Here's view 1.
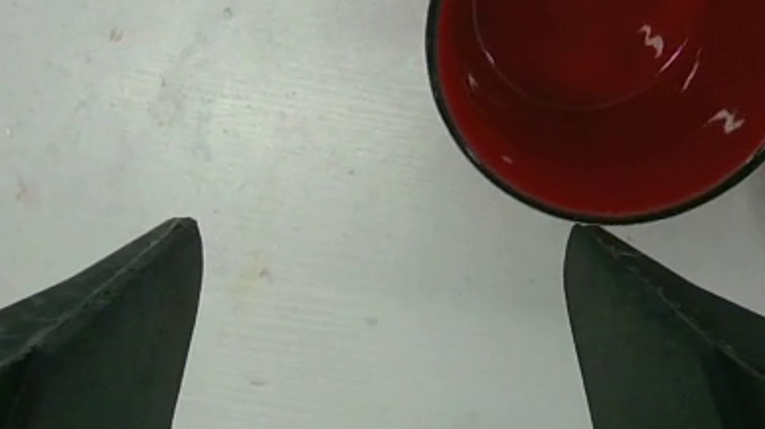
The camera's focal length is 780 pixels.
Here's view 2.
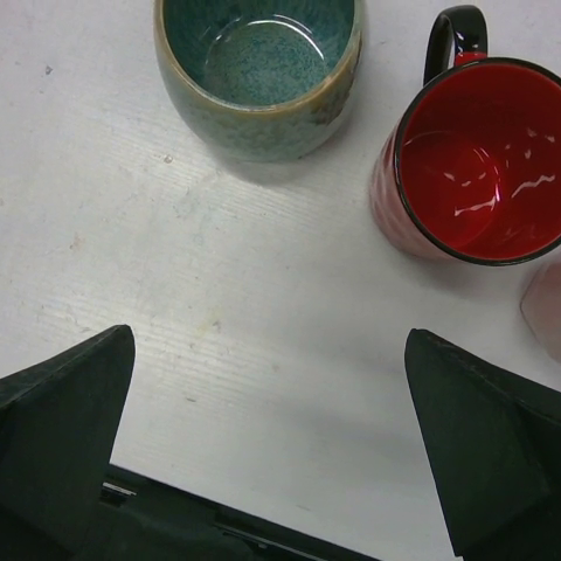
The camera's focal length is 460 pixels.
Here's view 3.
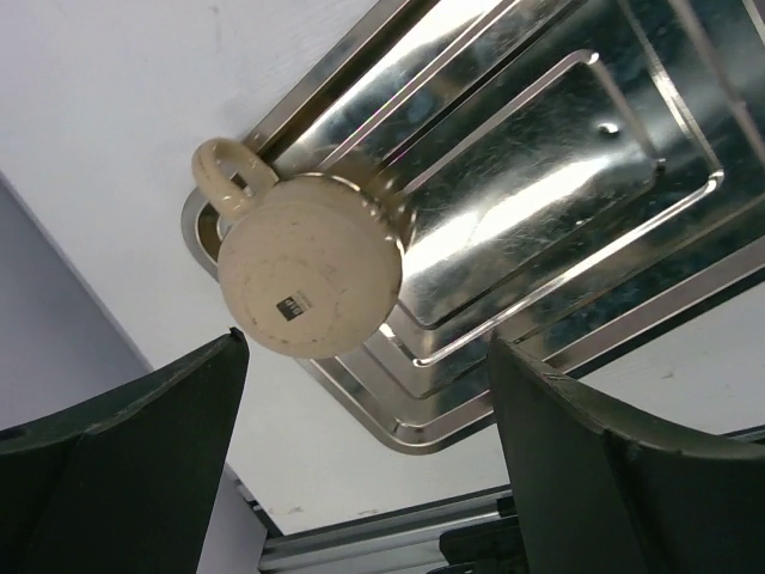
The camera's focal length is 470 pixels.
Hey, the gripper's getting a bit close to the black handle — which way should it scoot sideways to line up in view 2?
Right.

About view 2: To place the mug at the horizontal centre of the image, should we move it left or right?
Left.

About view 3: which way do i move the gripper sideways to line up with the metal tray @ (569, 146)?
Right.

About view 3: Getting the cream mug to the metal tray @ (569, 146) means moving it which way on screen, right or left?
Right.

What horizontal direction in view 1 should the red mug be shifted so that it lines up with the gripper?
Left.

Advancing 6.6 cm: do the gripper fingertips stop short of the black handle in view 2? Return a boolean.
True

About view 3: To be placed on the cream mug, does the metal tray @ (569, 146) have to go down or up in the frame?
Down.

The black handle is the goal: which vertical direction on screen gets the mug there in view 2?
Up.

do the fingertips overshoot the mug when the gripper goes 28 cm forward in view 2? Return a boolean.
True

